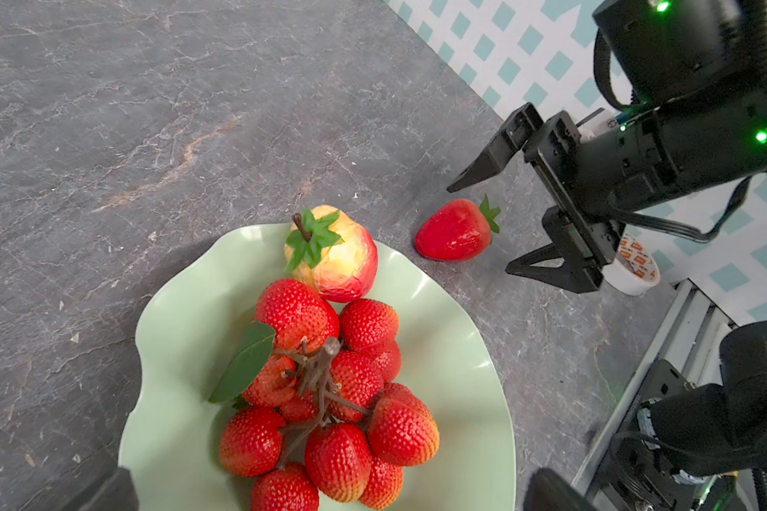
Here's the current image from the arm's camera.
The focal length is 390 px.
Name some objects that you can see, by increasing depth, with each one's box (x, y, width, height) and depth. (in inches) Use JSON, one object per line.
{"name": "red strawberry", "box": [253, 279, 86, 72], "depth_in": 8.1}
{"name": "red strawberry", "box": [367, 383, 73, 84], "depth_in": 8.1}
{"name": "red strawberry", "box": [304, 423, 68, 80], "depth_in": 8.1}
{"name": "red strawberry", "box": [219, 407, 67, 71], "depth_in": 8.6}
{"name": "red strawberry", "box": [242, 355, 54, 53], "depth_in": 8.9}
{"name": "red strawberry", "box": [330, 351, 54, 71], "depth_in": 8.9}
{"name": "red strawberry", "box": [278, 391, 40, 32], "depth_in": 9.2}
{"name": "red yellow apple", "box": [285, 205, 93, 98], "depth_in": 9.2}
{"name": "red strawberry", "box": [359, 458, 44, 52], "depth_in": 9.2}
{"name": "red strawberry", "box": [339, 299, 61, 54], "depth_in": 9.7}
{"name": "red strawberry", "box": [372, 340, 30, 42], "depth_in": 10.7}
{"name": "red strawberry", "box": [415, 196, 86, 65], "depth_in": 14.8}

